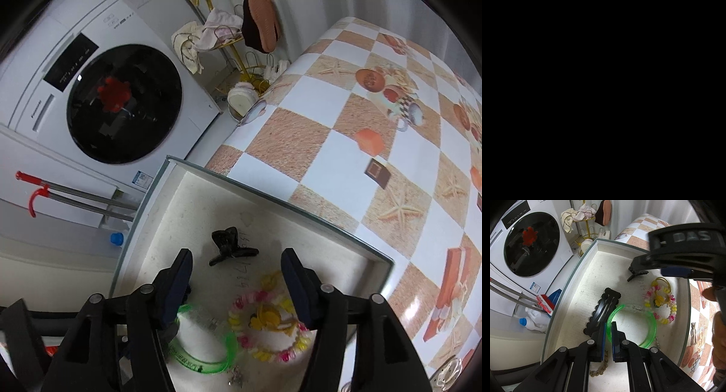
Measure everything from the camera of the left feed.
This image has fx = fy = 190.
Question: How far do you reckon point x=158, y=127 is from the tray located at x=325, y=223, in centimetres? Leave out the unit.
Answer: 80.3

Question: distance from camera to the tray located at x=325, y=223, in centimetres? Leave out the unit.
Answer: 10.9

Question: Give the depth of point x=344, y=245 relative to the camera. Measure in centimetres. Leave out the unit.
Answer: 12.0

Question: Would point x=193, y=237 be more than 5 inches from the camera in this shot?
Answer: Yep

